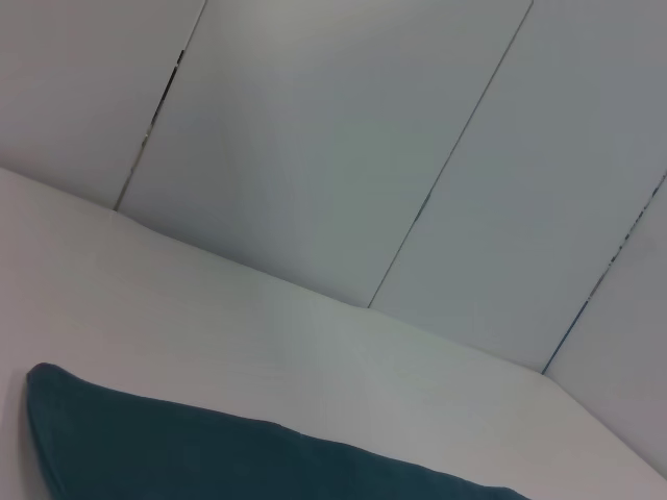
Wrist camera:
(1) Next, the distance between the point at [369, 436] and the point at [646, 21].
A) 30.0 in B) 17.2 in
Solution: A
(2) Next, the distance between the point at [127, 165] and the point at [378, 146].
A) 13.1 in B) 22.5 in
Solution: A
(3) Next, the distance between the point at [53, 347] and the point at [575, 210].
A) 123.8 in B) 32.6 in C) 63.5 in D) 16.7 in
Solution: B
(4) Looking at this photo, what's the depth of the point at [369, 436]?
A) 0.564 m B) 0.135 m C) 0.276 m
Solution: A
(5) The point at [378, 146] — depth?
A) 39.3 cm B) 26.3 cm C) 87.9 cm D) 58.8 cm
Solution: C
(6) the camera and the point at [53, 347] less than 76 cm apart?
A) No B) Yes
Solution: B
